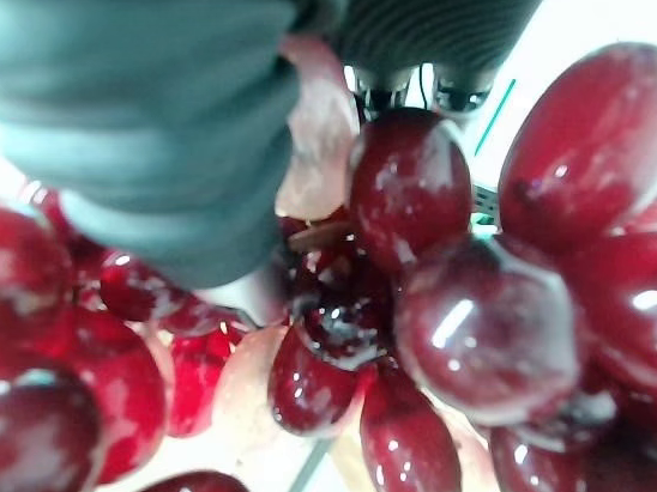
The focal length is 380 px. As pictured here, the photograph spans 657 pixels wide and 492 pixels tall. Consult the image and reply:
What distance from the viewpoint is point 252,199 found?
0.06 meters

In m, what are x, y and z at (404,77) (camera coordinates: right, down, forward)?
(0.023, -0.050, 0.117)

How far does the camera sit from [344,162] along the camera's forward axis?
0.296 feet

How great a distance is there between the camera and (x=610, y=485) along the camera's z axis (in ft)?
0.19

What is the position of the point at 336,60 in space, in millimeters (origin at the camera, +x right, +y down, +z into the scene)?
(2, -39, 82)

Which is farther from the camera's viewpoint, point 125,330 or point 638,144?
point 125,330

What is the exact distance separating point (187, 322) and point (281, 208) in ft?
0.13

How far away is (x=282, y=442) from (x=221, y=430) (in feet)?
0.06

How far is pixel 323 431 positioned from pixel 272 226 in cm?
5.7

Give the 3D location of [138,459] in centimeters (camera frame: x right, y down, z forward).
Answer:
(-4.2, 4.7, 8.1)

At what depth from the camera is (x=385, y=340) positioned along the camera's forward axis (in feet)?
0.28

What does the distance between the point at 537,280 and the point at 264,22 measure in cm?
5.2

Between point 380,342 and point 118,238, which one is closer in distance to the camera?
point 118,238

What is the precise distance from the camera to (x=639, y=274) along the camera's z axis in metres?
0.06

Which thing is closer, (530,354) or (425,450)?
(530,354)

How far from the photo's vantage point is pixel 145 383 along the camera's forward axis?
0.08m

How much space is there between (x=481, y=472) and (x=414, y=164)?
0.08m

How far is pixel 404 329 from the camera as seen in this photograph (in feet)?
0.21

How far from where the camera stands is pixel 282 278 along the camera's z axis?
8.4 cm

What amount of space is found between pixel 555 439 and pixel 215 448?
0.284 feet

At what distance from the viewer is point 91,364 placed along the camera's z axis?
0.08m
